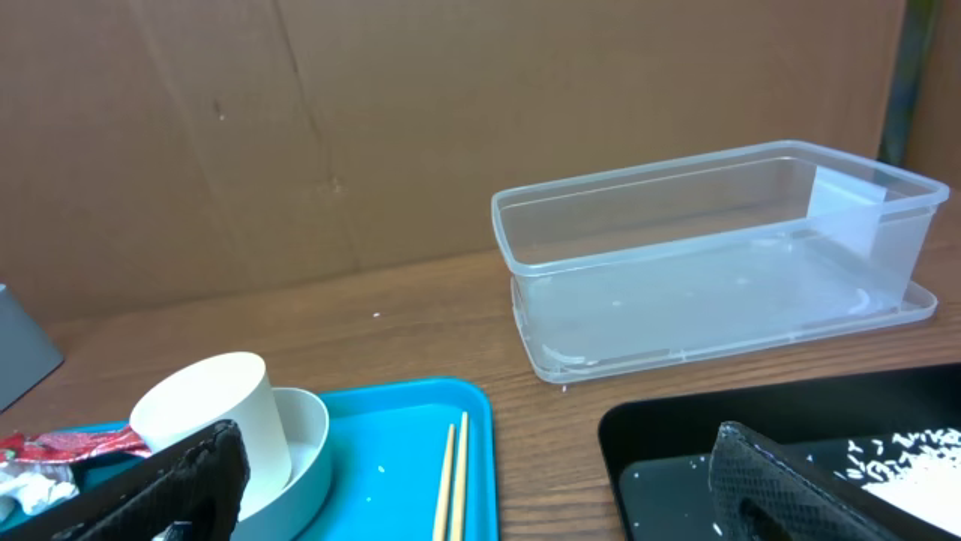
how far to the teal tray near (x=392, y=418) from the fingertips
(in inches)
11.6 inches

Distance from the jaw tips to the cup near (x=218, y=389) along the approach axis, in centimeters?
16.1 centimeters

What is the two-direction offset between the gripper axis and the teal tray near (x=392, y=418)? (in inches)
Left 2.6 inches, down 7.4 inches

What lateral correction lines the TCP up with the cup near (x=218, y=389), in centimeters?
Left 15.6 centimeters

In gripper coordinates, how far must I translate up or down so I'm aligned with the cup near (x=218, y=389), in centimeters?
Down 11.6 centimeters

